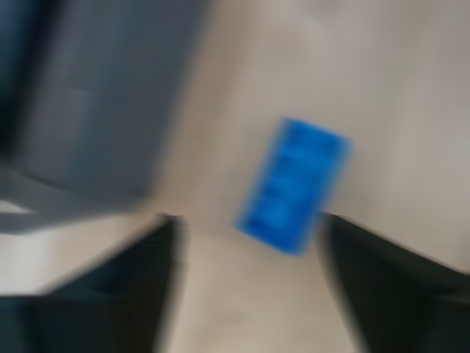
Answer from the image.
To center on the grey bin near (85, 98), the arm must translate left.
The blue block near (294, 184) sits 2.1 inches from the gripper's fingertips.
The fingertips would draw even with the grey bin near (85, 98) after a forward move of 5.1 inches.
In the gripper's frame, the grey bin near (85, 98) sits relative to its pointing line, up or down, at 1.3 inches up.
